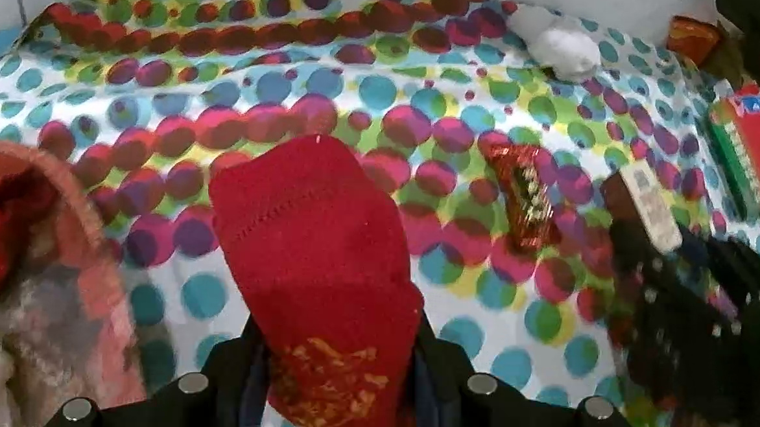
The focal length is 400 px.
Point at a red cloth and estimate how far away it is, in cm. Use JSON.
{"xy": [331, 357], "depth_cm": 8.9}
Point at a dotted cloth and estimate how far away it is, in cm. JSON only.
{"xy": [147, 85], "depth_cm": 25.9}
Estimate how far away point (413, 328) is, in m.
0.093
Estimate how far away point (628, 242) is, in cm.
19.1
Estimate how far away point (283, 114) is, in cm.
24.7
